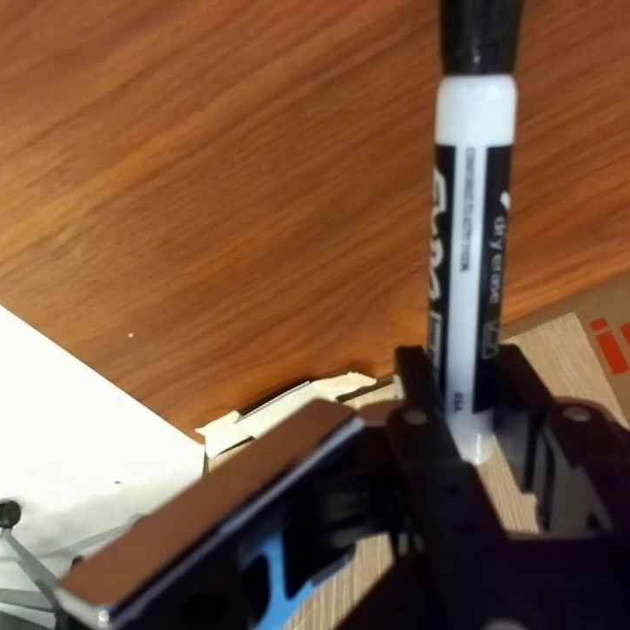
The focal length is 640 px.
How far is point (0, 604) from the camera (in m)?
2.104
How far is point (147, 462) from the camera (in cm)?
164.5
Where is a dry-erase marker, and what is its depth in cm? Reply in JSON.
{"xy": [478, 94], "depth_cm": 12.7}
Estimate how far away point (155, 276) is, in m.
0.271
